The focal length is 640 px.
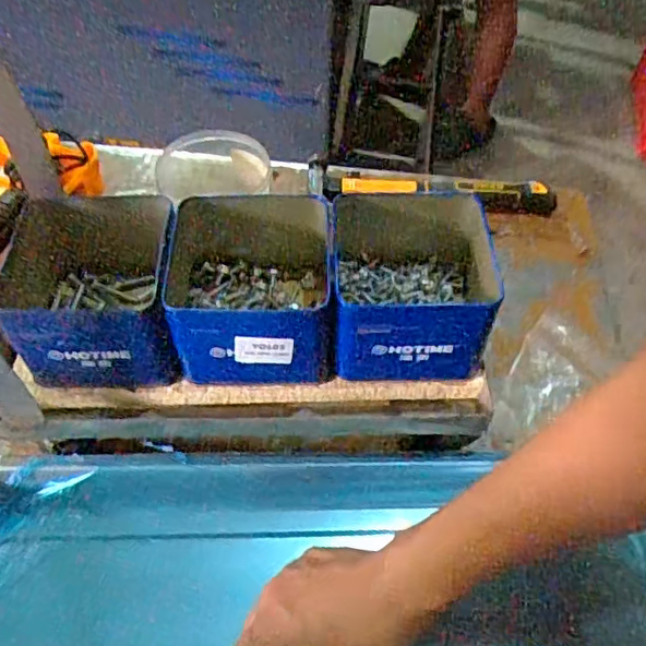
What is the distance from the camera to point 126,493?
19.07 inches

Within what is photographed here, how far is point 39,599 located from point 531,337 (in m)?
0.462

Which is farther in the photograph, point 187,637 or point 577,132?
point 577,132

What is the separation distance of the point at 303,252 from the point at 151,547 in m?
0.258

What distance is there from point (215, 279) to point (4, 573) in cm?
26.3

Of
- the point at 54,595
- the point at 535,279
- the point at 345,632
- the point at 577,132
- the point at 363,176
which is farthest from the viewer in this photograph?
the point at 577,132

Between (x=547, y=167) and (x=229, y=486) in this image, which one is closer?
(x=229, y=486)

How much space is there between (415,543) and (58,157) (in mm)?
522

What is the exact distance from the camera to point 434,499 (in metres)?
0.507

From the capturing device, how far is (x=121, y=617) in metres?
0.475

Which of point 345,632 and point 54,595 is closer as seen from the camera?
point 345,632

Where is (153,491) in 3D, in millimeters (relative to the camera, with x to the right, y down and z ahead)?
(-129, 128, 487)

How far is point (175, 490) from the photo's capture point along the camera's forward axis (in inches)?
19.22

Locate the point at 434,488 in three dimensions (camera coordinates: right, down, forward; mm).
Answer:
(88, 130, 504)

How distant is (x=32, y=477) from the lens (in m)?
0.475

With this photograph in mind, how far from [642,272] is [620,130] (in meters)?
0.534

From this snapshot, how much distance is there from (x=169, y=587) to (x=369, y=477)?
17.3cm

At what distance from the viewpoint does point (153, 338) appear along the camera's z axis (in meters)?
0.460

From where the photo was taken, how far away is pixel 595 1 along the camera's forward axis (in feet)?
7.578

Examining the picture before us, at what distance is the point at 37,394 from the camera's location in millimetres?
482

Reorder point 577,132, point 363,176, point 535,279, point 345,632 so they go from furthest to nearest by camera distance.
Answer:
point 577,132
point 363,176
point 535,279
point 345,632

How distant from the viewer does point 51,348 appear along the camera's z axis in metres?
0.443

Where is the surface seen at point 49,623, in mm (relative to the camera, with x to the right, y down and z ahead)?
(-197, 216, 460)
